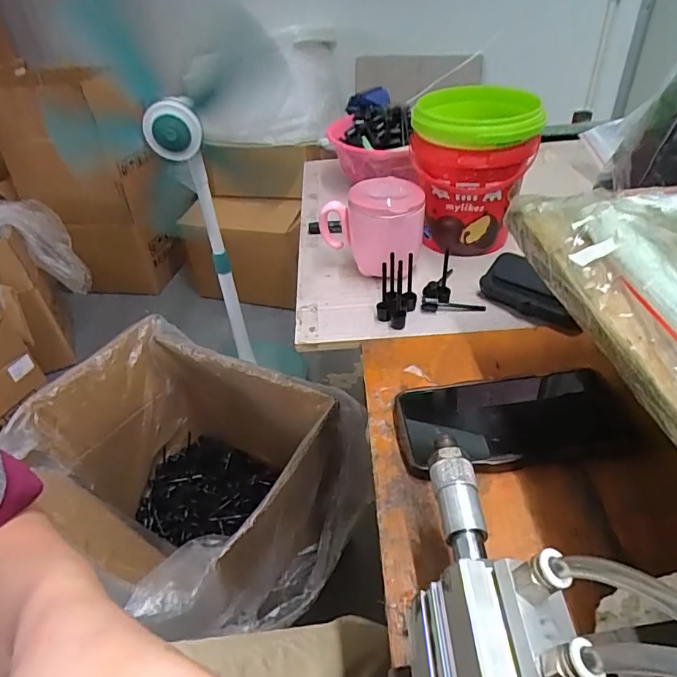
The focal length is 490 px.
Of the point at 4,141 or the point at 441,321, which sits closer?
the point at 441,321

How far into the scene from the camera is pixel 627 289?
0.840 feet

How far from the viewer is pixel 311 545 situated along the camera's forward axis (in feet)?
2.494

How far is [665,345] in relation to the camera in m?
0.223

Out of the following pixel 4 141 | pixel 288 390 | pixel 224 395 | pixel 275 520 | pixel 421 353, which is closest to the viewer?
pixel 421 353

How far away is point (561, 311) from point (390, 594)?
0.302 m

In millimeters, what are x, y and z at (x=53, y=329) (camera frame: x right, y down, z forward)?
(-886, -28, 1518)

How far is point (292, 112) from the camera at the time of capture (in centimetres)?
144.6

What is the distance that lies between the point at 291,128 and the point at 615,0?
0.962 m

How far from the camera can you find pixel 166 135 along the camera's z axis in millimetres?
918

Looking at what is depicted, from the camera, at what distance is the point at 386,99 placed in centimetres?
78.8

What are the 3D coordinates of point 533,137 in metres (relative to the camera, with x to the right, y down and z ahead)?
(0.190, -0.195, 0.475)

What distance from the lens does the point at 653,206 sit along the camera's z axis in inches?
11.80

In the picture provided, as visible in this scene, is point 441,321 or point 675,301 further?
point 441,321

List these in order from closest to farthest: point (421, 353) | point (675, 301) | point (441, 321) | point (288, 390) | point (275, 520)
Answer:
point (675, 301) → point (421, 353) → point (441, 321) → point (275, 520) → point (288, 390)

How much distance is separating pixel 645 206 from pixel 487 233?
25.2cm

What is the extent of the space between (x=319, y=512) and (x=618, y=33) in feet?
5.153

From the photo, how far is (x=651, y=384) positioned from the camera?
8.47 inches

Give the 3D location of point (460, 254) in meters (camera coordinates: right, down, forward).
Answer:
(0.142, -0.098, 0.567)

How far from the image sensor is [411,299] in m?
0.490

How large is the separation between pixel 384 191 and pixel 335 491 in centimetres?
46.1

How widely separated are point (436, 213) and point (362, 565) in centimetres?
70.7

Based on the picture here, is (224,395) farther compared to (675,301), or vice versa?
(224,395)
